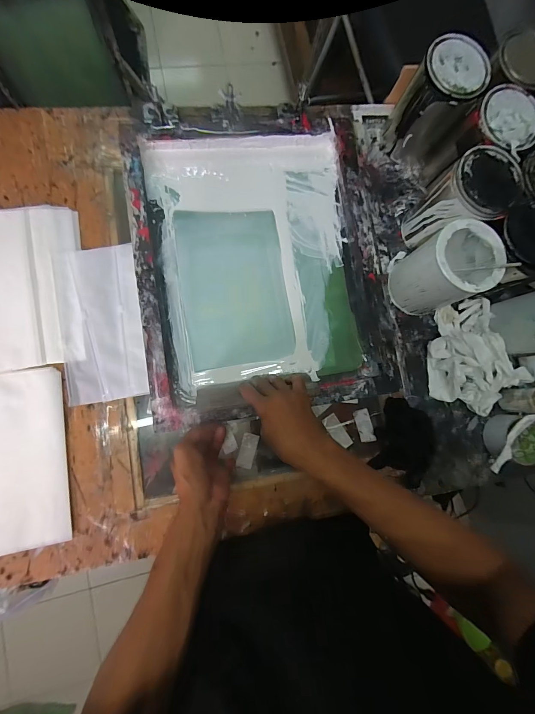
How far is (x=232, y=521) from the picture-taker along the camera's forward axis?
0.513 meters

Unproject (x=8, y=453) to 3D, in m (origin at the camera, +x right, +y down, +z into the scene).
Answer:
(-0.378, 0.141, 0.468)

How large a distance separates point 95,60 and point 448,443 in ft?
5.013

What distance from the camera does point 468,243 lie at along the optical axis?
0.515 meters

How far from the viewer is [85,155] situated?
538 mm

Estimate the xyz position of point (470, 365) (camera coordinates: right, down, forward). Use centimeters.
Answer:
(35.4, 1.5, 55.8)

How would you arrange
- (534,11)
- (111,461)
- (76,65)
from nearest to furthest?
(111,461) < (534,11) < (76,65)

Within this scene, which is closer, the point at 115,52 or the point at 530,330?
the point at 530,330

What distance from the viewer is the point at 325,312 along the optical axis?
566 mm

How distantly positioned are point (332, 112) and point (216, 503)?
711 mm

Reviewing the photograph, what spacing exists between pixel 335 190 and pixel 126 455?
1.922ft

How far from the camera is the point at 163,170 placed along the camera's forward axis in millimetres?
547

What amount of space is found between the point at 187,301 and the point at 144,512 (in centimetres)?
34.3

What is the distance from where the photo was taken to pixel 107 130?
1.796 feet

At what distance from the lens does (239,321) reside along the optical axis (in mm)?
550

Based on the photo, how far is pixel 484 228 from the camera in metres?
0.471

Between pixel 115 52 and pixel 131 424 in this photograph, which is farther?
pixel 115 52

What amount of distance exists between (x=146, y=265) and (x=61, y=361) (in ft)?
0.650

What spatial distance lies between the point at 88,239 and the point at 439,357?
628 millimetres

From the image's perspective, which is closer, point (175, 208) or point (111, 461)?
point (111, 461)

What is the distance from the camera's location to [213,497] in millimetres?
385

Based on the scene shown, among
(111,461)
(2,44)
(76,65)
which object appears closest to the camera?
(111,461)

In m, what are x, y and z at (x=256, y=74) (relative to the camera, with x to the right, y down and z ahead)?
(-0.050, -1.293, 1.462)
